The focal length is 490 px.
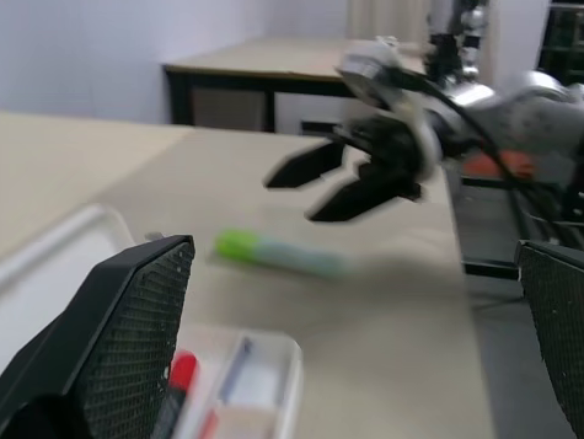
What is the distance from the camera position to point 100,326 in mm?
65

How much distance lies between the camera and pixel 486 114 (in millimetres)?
359

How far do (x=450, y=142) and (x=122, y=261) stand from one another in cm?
31.4

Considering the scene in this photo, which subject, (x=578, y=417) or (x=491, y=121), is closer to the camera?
(x=578, y=417)

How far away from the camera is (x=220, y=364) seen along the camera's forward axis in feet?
0.93

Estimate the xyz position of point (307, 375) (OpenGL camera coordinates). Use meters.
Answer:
(0.010, -0.093, -0.285)

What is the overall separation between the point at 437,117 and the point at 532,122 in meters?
0.07

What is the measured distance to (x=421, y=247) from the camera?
1.402 feet

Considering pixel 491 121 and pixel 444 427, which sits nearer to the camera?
pixel 444 427

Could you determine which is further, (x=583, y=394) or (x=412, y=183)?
(x=412, y=183)

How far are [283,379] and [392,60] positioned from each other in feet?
0.74

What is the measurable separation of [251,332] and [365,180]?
0.423 feet

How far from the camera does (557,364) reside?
0.274ft

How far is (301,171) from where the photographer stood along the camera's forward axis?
0.40 m

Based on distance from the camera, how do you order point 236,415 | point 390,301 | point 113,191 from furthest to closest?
point 113,191, point 390,301, point 236,415

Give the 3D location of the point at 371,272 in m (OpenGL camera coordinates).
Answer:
(0.065, -0.043, -0.389)

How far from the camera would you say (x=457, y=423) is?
0.839 feet

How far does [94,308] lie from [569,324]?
2.97 inches

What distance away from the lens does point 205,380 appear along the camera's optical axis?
0.27 m

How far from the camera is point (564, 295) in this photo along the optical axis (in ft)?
0.27

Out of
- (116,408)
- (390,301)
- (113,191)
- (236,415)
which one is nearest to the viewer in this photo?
(116,408)

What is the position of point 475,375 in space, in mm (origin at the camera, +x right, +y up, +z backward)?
(112, -96, -289)

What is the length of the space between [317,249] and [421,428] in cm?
19.1
